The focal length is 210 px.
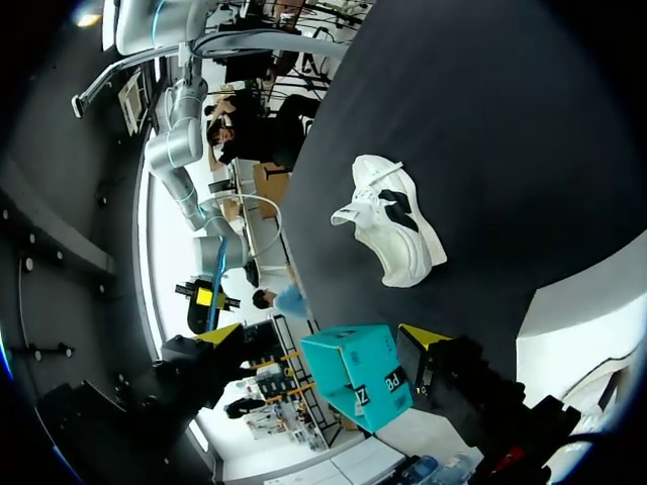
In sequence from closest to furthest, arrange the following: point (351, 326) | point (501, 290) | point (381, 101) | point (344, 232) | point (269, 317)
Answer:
point (501, 290), point (381, 101), point (344, 232), point (351, 326), point (269, 317)

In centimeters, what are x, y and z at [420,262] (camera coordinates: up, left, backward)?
(-2.4, -16.1, -32.2)

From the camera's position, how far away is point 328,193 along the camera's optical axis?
670 millimetres

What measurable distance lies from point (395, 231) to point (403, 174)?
0.127 metres

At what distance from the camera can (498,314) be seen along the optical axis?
0.814ft

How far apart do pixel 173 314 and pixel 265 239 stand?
2.018 m

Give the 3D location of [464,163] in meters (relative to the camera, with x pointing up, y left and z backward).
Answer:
(0.134, -0.227, -0.265)

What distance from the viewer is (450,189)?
30.4 cm

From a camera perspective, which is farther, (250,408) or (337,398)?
(250,408)

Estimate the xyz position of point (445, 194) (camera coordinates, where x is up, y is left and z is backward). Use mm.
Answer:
(91, -212, -315)

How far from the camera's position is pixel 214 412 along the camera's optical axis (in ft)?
7.574

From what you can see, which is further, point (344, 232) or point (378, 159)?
point (344, 232)

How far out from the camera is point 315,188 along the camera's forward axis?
2.422 feet

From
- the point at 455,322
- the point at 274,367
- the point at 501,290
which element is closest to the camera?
the point at 501,290

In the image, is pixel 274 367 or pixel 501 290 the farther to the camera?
pixel 274 367

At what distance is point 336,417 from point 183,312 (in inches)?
119.05

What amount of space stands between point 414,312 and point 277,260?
3.261 m

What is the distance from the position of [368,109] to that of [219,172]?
389.1cm

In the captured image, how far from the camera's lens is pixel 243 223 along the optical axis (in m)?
3.323

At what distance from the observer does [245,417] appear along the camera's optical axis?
2.432 metres

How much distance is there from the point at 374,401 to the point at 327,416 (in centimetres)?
354.5

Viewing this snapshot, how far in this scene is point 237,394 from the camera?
253.5cm

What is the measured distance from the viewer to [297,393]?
247.9cm
